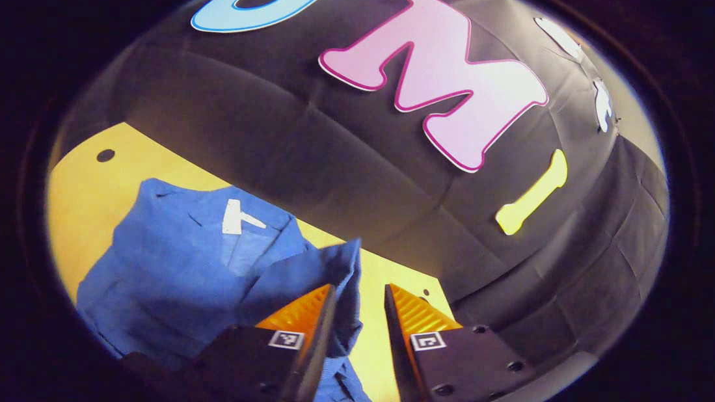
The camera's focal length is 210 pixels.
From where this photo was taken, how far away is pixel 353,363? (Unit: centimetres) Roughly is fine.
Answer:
Approx. 22 centimetres.
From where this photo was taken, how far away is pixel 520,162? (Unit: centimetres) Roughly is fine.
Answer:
Approx. 32 centimetres.
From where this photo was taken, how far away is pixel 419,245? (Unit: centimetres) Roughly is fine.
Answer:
Approx. 44 centimetres.
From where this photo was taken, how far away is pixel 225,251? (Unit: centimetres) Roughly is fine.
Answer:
Approx. 27 centimetres.
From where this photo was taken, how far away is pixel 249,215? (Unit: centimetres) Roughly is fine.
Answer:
Approx. 35 centimetres.
